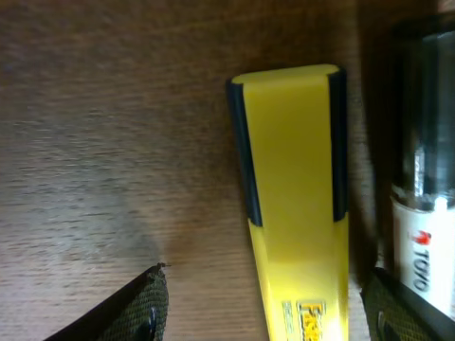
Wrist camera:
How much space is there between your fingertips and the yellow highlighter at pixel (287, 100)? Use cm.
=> 6.0 cm.
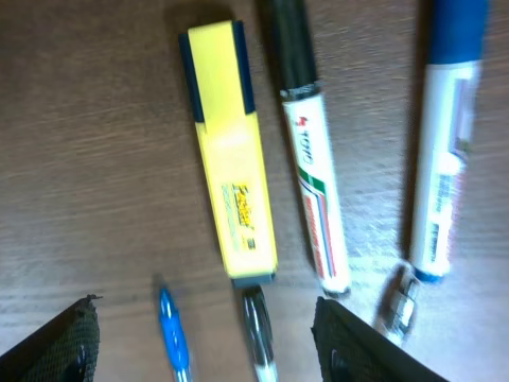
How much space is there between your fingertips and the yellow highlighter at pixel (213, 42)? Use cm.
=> 9.2 cm.
